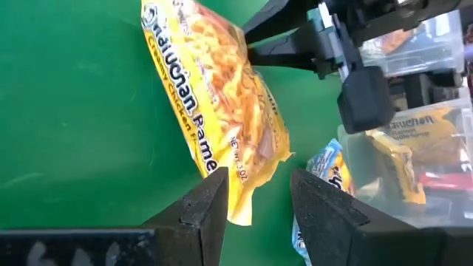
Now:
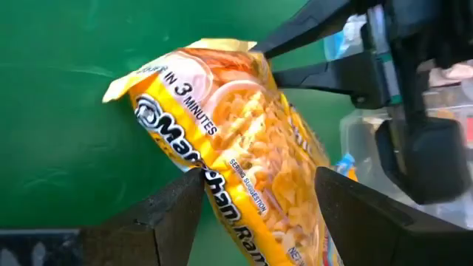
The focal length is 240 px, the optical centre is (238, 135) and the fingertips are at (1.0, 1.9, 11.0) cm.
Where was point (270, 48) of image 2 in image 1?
[248, 30]
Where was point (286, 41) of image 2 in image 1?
[258, 24]
